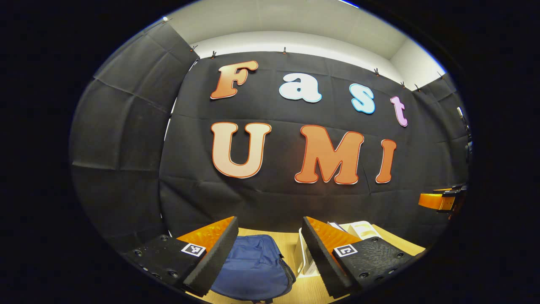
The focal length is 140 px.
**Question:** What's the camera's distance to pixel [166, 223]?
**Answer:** 611 millimeters.

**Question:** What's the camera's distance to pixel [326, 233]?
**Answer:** 90 millimeters.

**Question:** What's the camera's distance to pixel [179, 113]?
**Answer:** 665 millimeters.

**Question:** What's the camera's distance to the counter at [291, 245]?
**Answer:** 580 millimeters.

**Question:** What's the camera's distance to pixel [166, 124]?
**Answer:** 655 millimeters.

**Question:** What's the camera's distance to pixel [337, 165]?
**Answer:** 650 millimeters.

